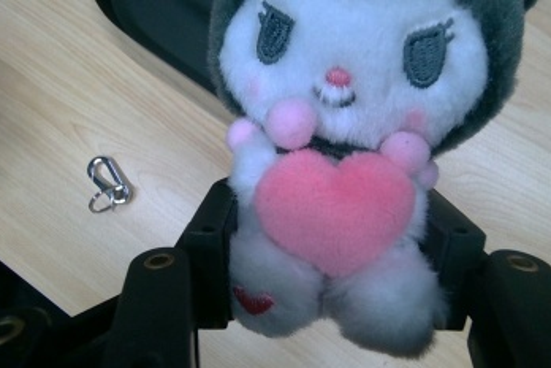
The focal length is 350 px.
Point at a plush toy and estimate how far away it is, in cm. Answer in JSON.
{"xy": [361, 83], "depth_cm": 5.8}
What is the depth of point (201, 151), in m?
0.294
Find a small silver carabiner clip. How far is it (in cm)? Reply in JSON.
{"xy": [117, 191], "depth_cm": 29.6}
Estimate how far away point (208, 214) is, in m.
0.080
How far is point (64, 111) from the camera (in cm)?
30.8
